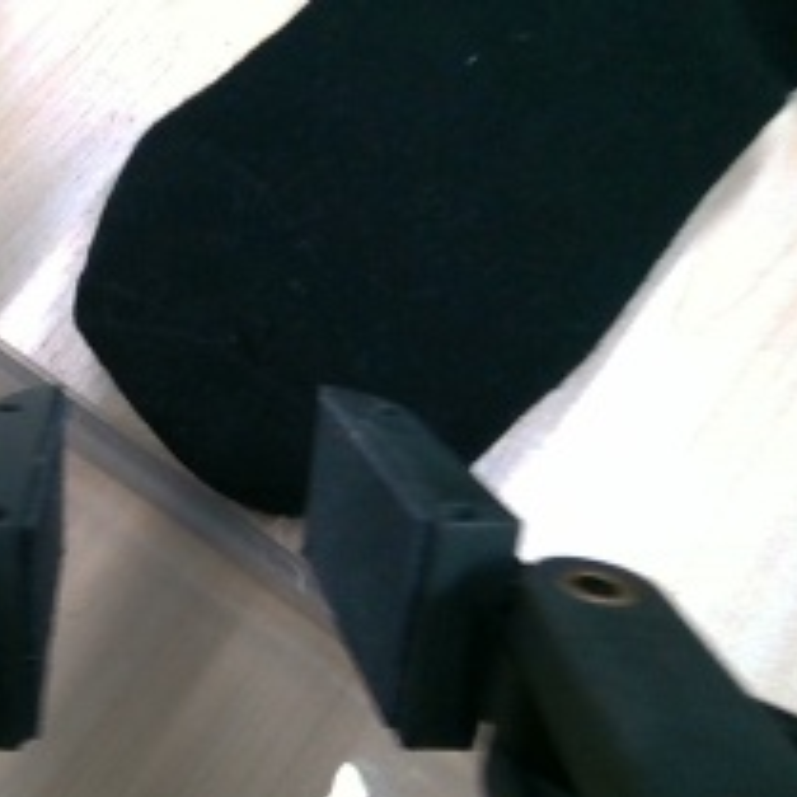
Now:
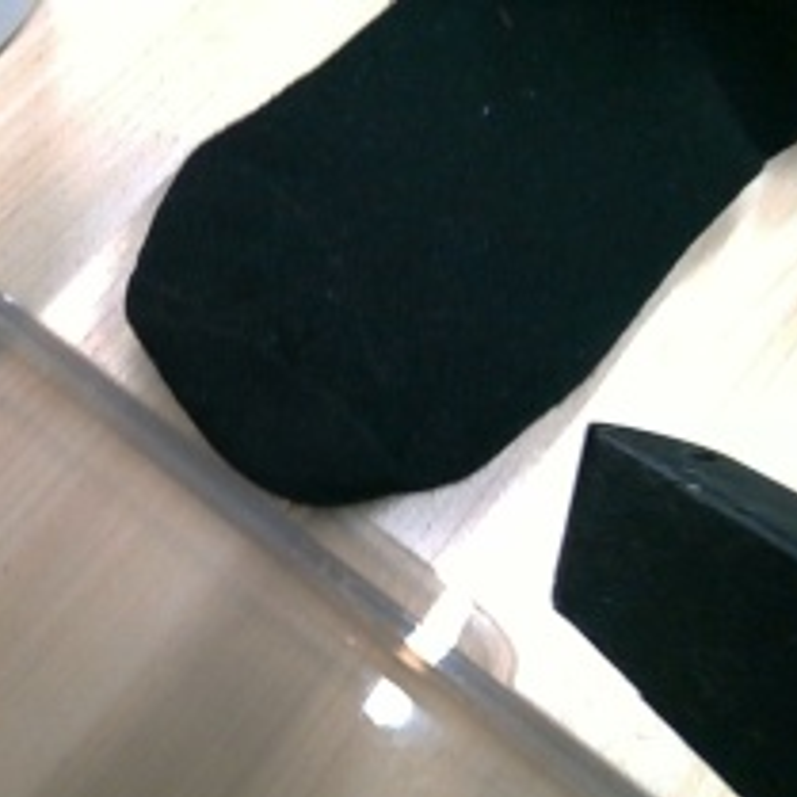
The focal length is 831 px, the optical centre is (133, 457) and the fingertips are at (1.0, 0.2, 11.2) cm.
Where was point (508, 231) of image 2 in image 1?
[499, 195]
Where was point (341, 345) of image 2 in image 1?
[310, 338]
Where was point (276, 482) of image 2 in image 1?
[244, 492]
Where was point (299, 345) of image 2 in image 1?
[262, 342]
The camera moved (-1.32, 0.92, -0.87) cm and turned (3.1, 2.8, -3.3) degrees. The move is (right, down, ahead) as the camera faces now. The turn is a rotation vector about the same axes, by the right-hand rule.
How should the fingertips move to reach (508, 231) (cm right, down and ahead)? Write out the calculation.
Match in image 1: (499, 195)
Lens distortion: small
Corrected for the turn = (499, 195) rotated by (-3.1, -2.8, 3.3) degrees = (459, 268)
Disparity in x = 459 − 508 = -49 px
Pixels from centre = 459 − 133 = 326 px
Depth = (focal length × move right − pixels from centre × move ahead) ÷ disparity = (831 × (-1.32) − 326 × (-0.87)) ÷ (-49) = (-1096.92 − (-283.62)) ÷ (-49) = -813.3 ÷ (-49) = 16.6 cm
Right of the camera = (x − centre x) × depth ÷ focal length = (508 − 133) × 16.6 ÷ 831 = 7.5 cm
Down from the camera = (y − centre y) × depth ÷ focal length = (231 − 457) × 16.6 ÷ 831 = -4.5 cm
From the fingertips = (right, down, depth) − fingertips = (7.5, -4.5, 16.6) − (1.0, 0.2, 11.2) = (6.5, -4.7, 5.4) cm
Between the fingers? no
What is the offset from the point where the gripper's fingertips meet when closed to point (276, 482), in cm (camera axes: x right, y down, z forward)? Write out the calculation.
Match in image 1: (244, 492)
Lens distortion: small
Corrected for the turn = (244, 492) rotated by (-3.1, -2.8, 3.3) degrees = (200, 542)
Disparity in x = 200 − 276 = -76 px
Pixels from centre = 200 − 133 = 67 px
Depth = (focal length × move right − pixels from centre × move ahead) ÷ disparity = (831 × (-1.32) − 67 × (-0.87)) ÷ (-76) = (-1096.92 − (-58.29)) ÷ (-76) = -1038.63 ÷ (-76) = 13.7 cm
Right of the camera = (x − centre x) × depth ÷ focal length = (276 − 133) × 13.7 ÷ 831 = 2.4 cm
Down from the camera = (y − centre y) × depth ÷ focal length = (482 − 457) × 13.7 ÷ 831 = 0.4 cm
From the fingertips = (right, down, depth) − fingertips = (2.4, 0.4, 13.7) − (1.0, 0.2, 11.2) = (1.4, 0.2, 2.5) cm
Between the fingers? no
